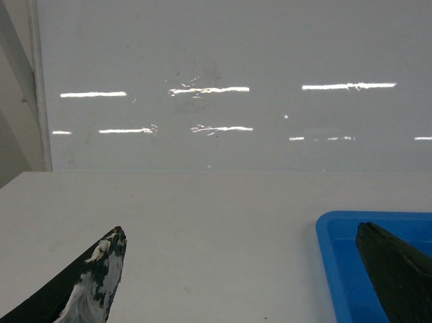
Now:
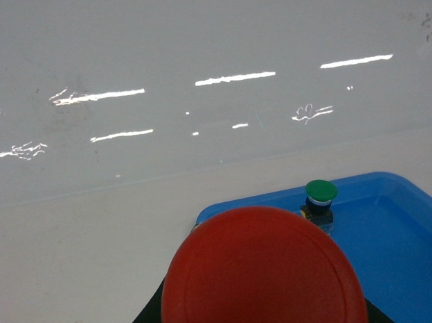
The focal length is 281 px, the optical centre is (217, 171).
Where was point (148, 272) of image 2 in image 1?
[256, 263]
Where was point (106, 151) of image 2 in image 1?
[226, 137]
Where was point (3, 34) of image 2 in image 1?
[162, 22]
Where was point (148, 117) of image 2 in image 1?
[273, 110]
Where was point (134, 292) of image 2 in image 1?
[241, 278]
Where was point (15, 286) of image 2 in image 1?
[137, 243]
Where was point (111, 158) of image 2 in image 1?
[229, 145]
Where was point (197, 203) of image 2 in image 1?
[312, 205]
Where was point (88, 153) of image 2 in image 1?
[210, 136]
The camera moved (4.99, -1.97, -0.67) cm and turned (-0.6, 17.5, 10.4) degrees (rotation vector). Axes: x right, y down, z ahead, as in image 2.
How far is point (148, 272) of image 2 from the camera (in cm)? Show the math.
Same point in image 1: (256, 263)
Lens distortion: small
Corrected for the turn = (256, 263) rotated by (0.6, -17.5, -10.4) degrees = (186, 259)
Shift in x = 186 - 148 = 38 px
Pixels from centre = 186 - 217 = -31 px
Depth = (focal length × move right - pixels from centre × move ahead) / shift = (281 × 4.99 - (-31) × (-0.67)) / 38 = (1402.19 - 20.77) / 38 = 1381.42 / 38 = 36.4 cm
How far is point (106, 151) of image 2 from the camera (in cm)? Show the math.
Same point in image 1: (226, 137)
Lens distortion: small
Corrected for the turn = (226, 137) rotated by (0.6, -17.5, -10.4) degrees = (132, 139)
Shift in x = 132 - 106 = 26 px
Pixels from centre = 132 - 217 = -85 px
Depth = (focal length × move right - pixels from centre × move ahead) / shift = (281 × 4.99 - (-85) × (-0.67)) / 26 = (1402.19 - 56.95) / 26 = 1345.24 / 26 = 51.7 cm
